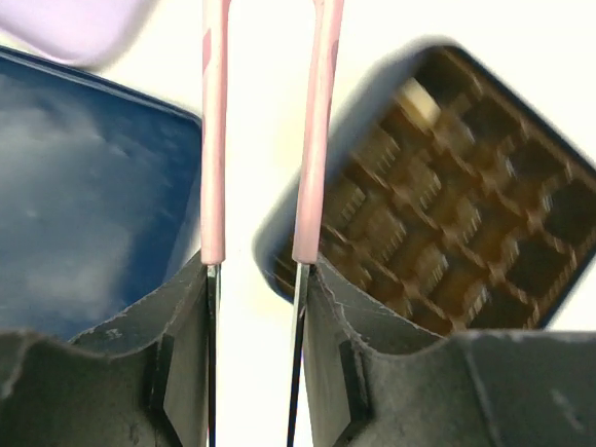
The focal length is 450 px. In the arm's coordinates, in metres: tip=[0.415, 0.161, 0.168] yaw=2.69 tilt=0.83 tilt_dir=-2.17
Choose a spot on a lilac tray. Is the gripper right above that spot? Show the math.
Lilac tray: at (70, 9)
Spot straight below the gripper: (221, 210)
Gap right in the image ≈ -0.096 m
Gap up in the image ≈ 0.129 m
Image right, in the arm's axes = (cos(yaw), sin(yaw)) = (cos(2.69), sin(2.69)) = (-0.900, 0.436)
Image up, in the arm's axes = (-sin(yaw), cos(yaw)) = (-0.436, -0.900)
Move = gap right × image right + gap up × image up = -0.096 × (-0.900, 0.436) + 0.129 × (-0.436, -0.900) = (0.030, -0.158) m
Goal = tip + move = (0.415, 0.161) + (0.030, -0.158) = (0.445, 0.003) m
Length of the move = √(0.030² + (-0.158)²) = 0.161 m
Lined up (within 0.02 m)? 0.161 ≥ 0.02, so no
